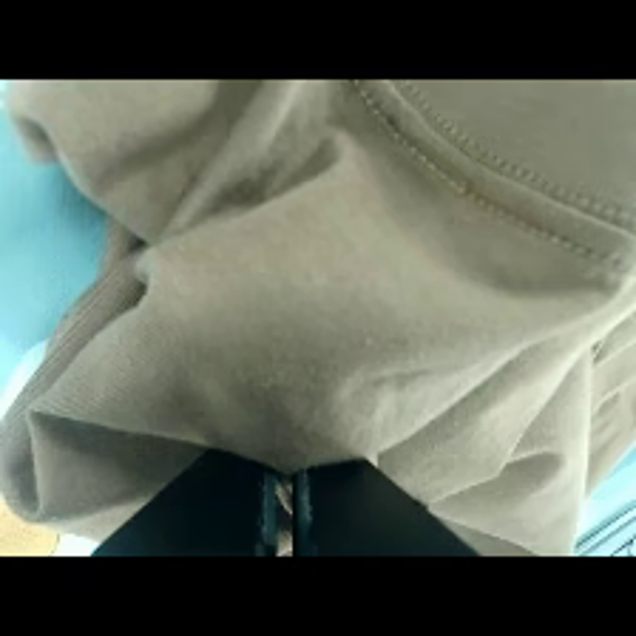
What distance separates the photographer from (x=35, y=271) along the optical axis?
0.150m

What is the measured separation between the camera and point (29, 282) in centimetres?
15.1

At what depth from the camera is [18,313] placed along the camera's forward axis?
0.153 metres

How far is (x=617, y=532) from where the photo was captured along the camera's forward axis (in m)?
0.468

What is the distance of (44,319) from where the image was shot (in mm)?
156
